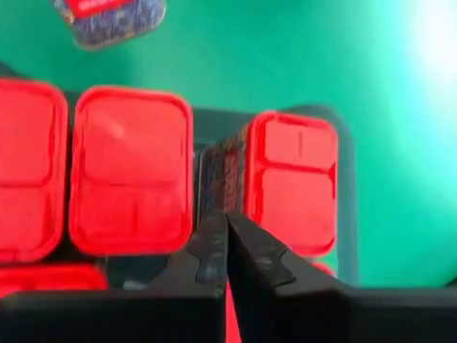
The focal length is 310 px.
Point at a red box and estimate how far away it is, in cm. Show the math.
Location: (129, 166)
Edge pixels: (129, 254), (135, 90)
Size in pixels = √((135 - 129)² + (254 - 90)²) = 164 px
True size ≈ 6.2 cm
Depth = focal length × true size / size in pixels = 310 × 6.2 / 164 = 11.7 cm
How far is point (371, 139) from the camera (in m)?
0.268
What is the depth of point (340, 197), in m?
0.252
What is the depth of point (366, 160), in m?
0.263
